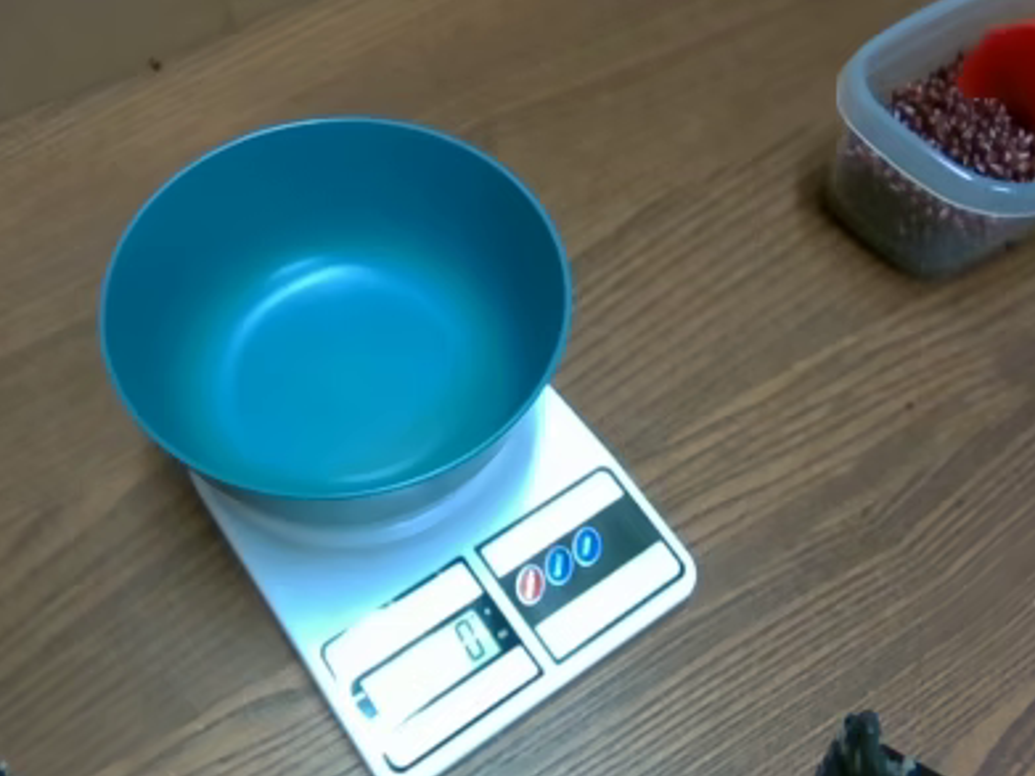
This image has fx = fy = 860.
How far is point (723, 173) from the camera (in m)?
0.47
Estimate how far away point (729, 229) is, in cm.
45.1
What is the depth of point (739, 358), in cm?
41.3
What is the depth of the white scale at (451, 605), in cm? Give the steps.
True size ~ 15.3 cm
Edge pixels: (291, 644), (605, 448)
Size in pixels = sqrt((605 - 291)**2 + (644 - 448)**2) = 370 px
Depth = focal length * true size / size in pixels = 860 * 15.3 / 370 = 35.6 cm
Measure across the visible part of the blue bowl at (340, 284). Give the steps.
True size ~ 16.6 cm
Edge pixels: (101, 309), (567, 309)
Size in pixels = 567 - 101 = 466 px
